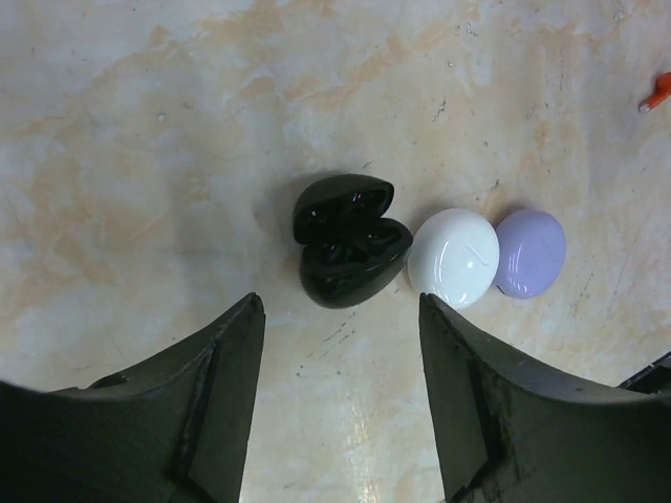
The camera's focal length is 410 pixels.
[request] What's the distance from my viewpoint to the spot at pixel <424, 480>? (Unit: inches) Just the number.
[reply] 9.5
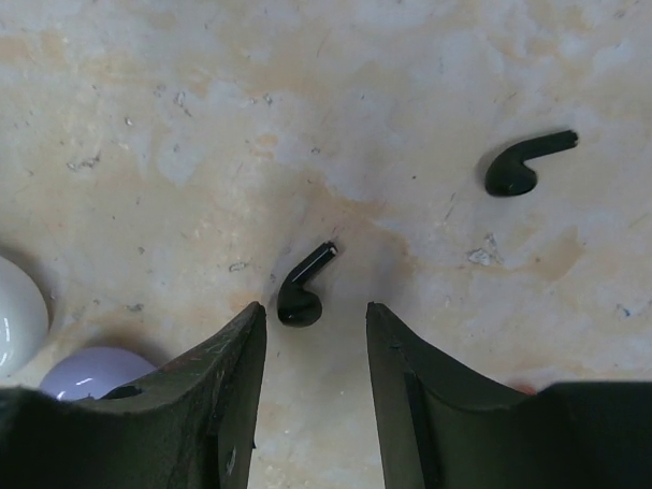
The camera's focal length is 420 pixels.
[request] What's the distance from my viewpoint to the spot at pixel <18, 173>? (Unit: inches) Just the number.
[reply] 5.7
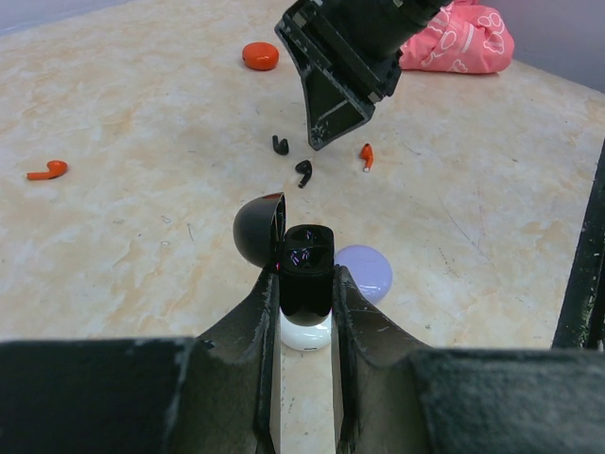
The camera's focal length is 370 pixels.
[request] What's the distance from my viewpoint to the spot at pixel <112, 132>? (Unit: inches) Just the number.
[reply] 14.9
